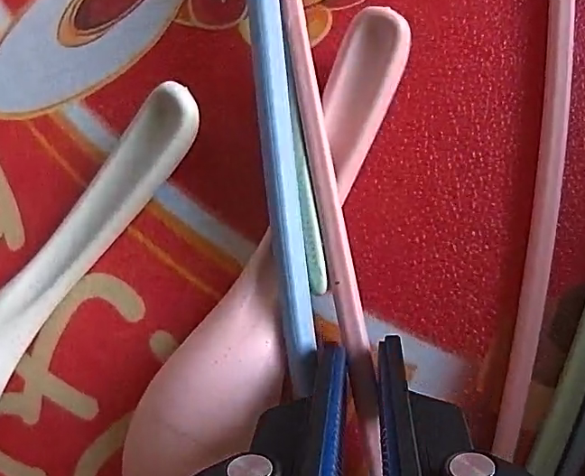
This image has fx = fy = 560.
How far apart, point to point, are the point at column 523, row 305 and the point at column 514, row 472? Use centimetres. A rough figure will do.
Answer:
6
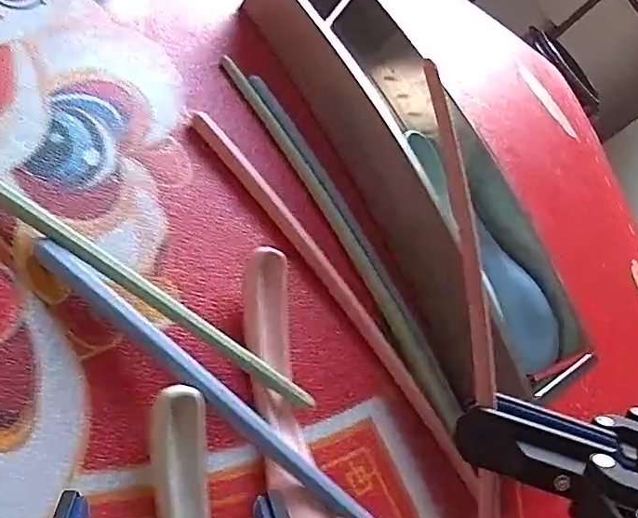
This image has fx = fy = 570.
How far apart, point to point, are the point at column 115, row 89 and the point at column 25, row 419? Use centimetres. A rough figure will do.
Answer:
15
